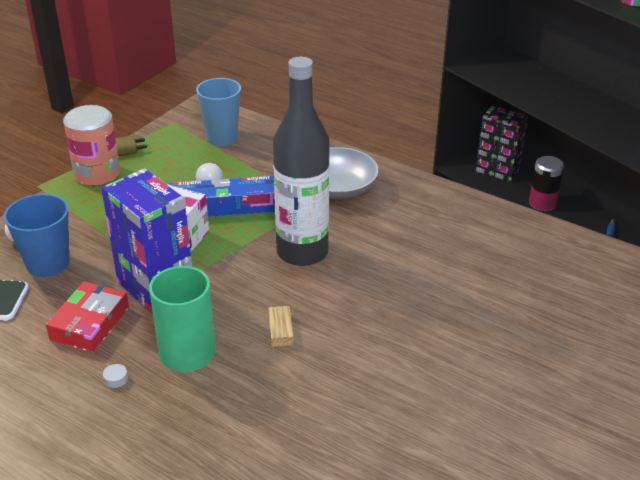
### Would you say the box at (87, 316) or the can at (92, 145) is farther from the camera?
the can

### Would you say the surface at (67, 330) or the plug at (129, 145) is farther from the camera?
the plug at (129, 145)

### Would you say the cup at (220, 109) or the surface at (61, 445) is farther from the camera?
the cup at (220, 109)

### Would you say the surface at (194, 261) or the surface at (62, 461) is farther from the camera?
the surface at (194, 261)

### What's the straight distance from the plug at (129, 145) over to the can at (92, 145)? Round it.
about 12cm

